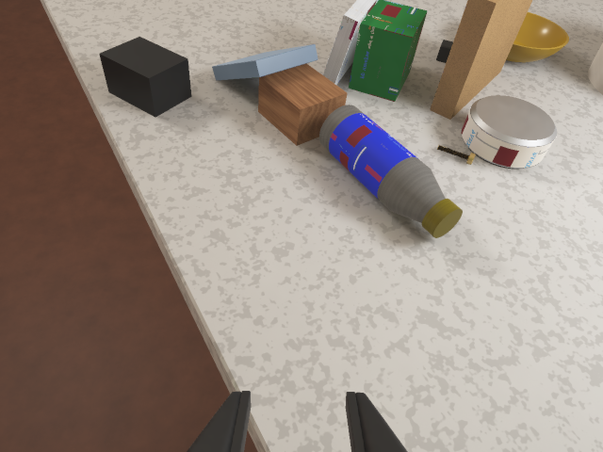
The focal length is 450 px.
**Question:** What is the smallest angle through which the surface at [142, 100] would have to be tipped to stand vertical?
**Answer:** Roughly 0 deg

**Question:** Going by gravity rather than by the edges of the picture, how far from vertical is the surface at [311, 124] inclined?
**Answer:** Roughly 0 deg

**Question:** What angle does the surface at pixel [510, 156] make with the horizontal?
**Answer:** Roughly 90 deg

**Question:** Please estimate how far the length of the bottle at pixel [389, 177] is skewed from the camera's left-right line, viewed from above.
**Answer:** Roughly 56 deg

